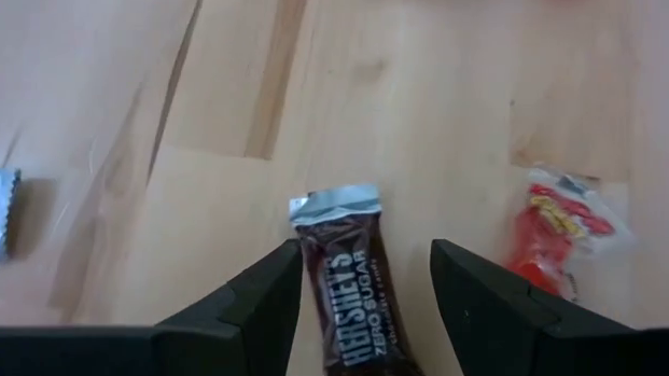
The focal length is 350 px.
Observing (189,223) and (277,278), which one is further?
(189,223)

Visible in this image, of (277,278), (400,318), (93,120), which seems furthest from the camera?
(93,120)

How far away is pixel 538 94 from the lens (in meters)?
0.135

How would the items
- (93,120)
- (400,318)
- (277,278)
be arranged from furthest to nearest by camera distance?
1. (93,120)
2. (400,318)
3. (277,278)

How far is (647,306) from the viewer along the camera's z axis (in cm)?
11.6

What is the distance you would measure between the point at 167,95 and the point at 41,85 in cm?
5.1

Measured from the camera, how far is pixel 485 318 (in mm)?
74

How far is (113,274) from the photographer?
0.120 m

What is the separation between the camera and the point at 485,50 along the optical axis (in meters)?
0.139

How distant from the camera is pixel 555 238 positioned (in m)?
0.110

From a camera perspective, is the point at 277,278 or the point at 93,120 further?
the point at 93,120

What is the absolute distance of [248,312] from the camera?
0.061m

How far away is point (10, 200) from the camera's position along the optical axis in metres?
0.121

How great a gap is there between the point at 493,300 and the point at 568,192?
7.0 cm

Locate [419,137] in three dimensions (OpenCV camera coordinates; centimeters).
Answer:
(3.2, -1.9, 13.1)

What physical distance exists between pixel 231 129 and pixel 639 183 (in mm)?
152

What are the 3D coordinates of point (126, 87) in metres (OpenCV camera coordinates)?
(-0.082, -0.039, 0.137)

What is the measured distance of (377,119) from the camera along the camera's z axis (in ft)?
0.436

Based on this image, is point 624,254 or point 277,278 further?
point 624,254

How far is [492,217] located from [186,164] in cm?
11.3

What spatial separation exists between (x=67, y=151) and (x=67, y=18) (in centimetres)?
5.9

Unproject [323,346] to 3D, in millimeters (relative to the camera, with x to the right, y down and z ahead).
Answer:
(-3, 51, 112)

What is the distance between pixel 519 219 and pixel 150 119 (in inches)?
5.56
